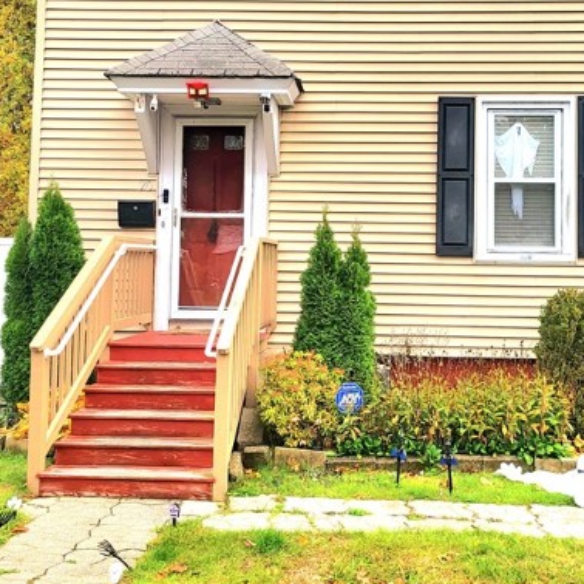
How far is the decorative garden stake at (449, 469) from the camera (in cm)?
555.0
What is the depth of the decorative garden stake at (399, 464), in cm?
615.2
